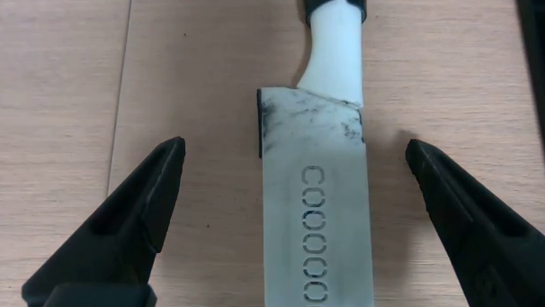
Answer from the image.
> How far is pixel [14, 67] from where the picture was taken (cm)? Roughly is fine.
Somewhere near 16cm.
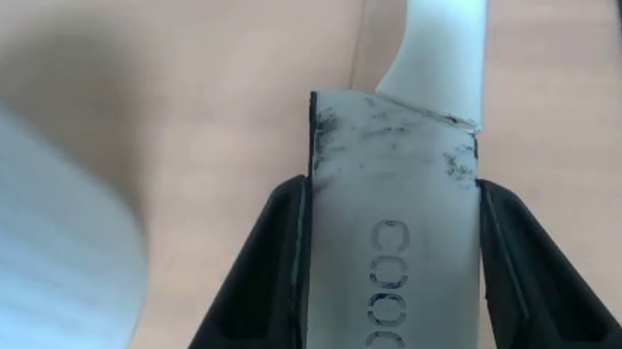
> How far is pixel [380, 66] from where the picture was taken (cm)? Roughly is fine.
Somewhere near 38cm.
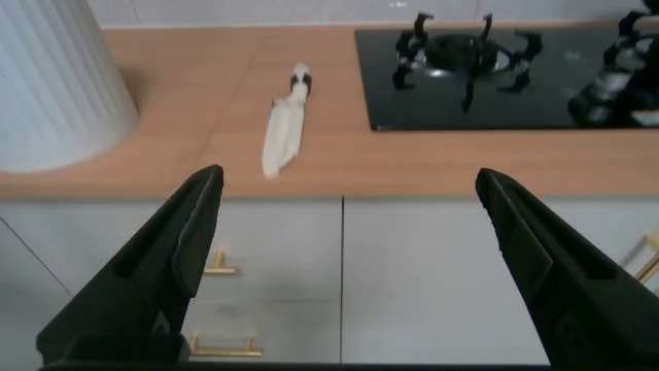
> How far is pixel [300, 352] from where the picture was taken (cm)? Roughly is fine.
Somewhere near 66cm.
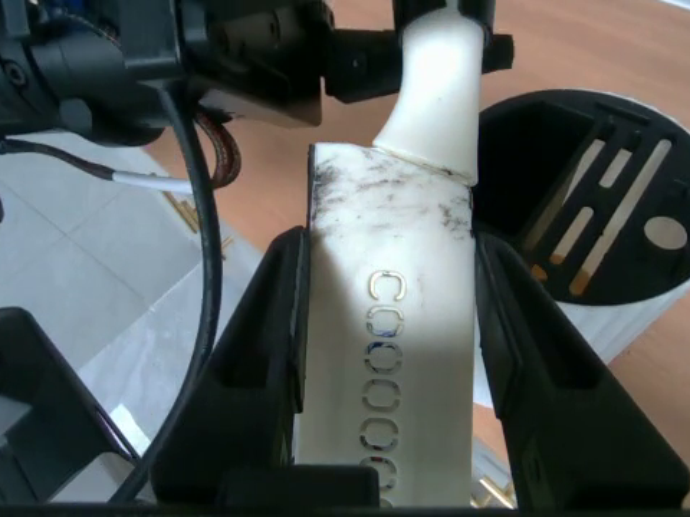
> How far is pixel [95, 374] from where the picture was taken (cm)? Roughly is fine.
Somewhere near 139cm.
